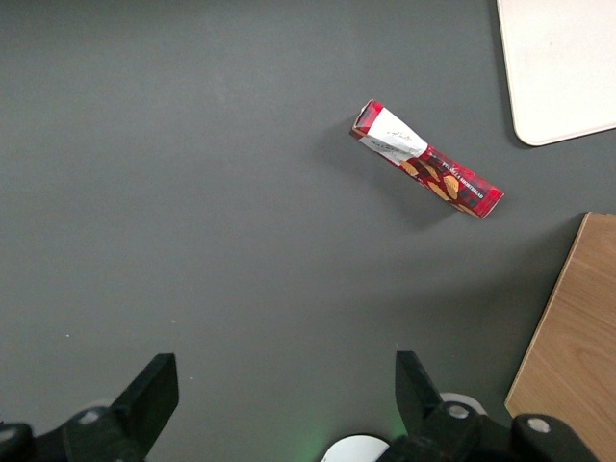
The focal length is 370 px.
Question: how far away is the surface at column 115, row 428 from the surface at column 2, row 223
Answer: 72.1 cm.

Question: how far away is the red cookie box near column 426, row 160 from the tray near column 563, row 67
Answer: 24.9 cm.

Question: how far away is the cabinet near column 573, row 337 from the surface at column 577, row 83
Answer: 36.4 cm.

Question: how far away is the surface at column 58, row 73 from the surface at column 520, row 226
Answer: 76.0 cm.

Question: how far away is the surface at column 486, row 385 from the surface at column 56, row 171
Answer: 81.0 cm.

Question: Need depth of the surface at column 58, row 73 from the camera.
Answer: 57.7 cm.

